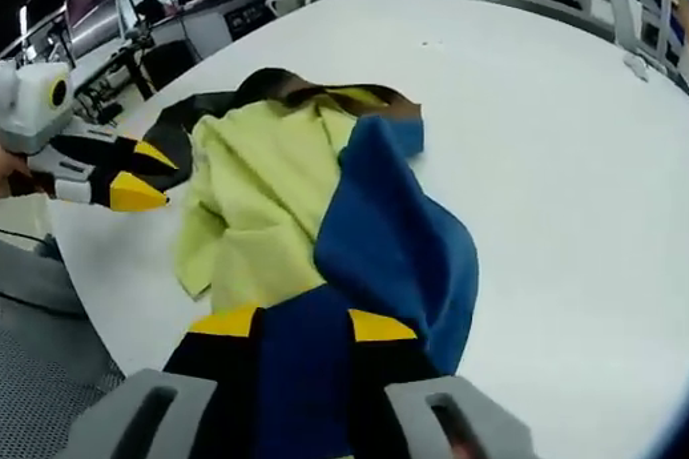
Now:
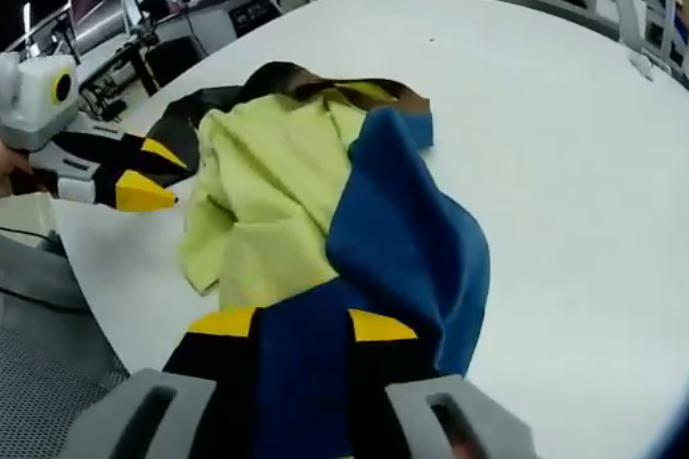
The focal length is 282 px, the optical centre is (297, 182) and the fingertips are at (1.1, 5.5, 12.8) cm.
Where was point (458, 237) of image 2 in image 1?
[445, 245]
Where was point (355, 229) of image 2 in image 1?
[343, 237]
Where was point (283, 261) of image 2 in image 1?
[272, 268]
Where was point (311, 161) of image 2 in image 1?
[301, 168]
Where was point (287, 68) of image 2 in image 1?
[279, 74]
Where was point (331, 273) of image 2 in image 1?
[319, 280]
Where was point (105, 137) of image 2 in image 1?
[100, 140]
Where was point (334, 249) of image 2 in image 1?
[322, 256]
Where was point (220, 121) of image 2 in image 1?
[213, 127]
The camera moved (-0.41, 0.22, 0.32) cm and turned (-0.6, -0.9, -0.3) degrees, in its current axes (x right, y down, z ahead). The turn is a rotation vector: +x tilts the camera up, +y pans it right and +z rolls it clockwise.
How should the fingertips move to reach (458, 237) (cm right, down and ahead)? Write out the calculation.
Same point in image 1: (445, 245)
Lens distortion: too large to triangulate
Depth by eye ≈ 13.4 cm
Right of the camera ≈ 8.8 cm
Down from the camera ≈ 3.0 cm
Offset = (right, down, depth) − fingertips = (8.8, 3.0, 13.4) − (1.1, 5.5, 12.8) = (7.7, -2.5, 0.6) cm
Between the fingers? no
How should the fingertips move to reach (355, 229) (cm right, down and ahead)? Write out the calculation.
Same point in image 1: (343, 237)
Lens distortion: small
Without the rotation = (343, 237) rotated by (0.6, 0.9, 0.3) degrees = (347, 234)
Shift in x = 347 − 355 = -8 px, too small to triangulate
Depth by eye ≈ 16.1 cm
Right of the camera = (x − centre x) × depth / focal length = (355 − 297) × 16.1 / 282 = 3.3 cm
Down from the camera = (y − centre y) × depth / focal length = (229 − 182) × 16.1 / 282 = 2.7 cm
Offset = (right, down, depth) − fingertips = (3.3, 2.7, 16.1) − (1.1, 5.5, 12.8) = (2.2, -2.8, 3.3) cm
Between the fingers? no
